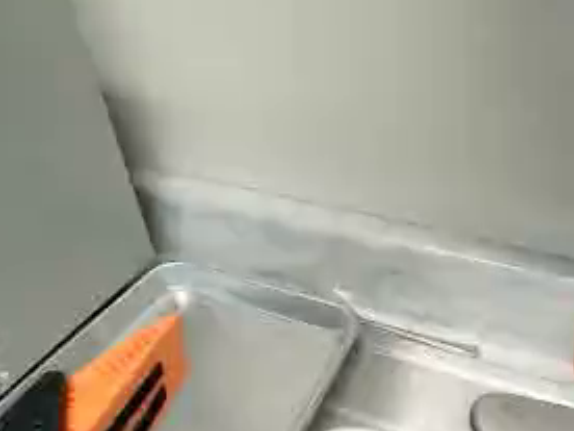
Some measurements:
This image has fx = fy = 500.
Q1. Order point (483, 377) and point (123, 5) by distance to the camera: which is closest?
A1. Point (483, 377).

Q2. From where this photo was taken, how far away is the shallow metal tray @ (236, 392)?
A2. About 44.4 cm.

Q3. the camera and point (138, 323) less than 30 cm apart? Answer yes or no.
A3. No.

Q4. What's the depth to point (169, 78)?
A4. About 50.5 cm.

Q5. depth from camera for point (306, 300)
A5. About 49.3 cm.

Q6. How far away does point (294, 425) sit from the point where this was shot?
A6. About 38.8 cm.

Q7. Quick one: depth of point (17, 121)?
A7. About 40.5 cm.

